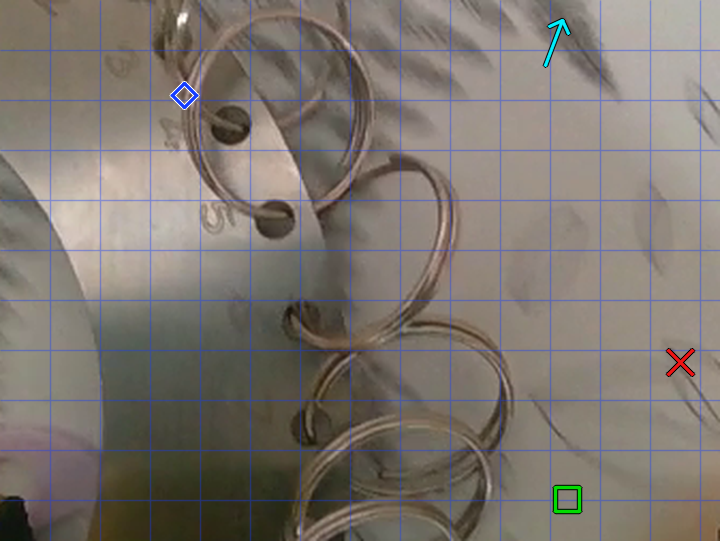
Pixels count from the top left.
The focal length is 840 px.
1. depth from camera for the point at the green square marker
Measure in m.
0.100 m.
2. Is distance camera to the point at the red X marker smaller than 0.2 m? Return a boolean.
True
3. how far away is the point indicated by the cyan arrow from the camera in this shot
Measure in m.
0.098 m.
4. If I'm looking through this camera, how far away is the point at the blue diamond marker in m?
0.097 m.
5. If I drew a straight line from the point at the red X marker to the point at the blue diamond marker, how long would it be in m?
0.067 m.
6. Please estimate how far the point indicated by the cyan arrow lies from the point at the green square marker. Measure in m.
0.057 m.
